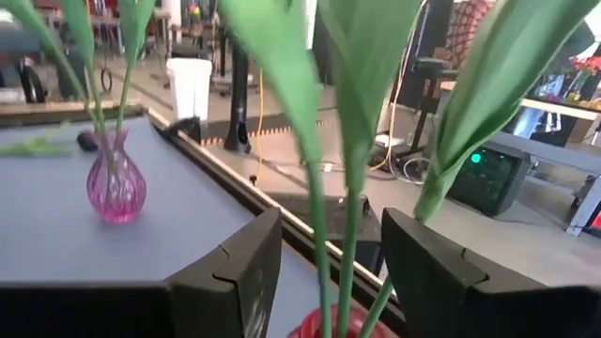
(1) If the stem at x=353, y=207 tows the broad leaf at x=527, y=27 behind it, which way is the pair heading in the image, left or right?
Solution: left
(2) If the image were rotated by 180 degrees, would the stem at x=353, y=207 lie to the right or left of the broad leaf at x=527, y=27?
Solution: right
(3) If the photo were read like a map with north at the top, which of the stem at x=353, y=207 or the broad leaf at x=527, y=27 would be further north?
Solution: the broad leaf
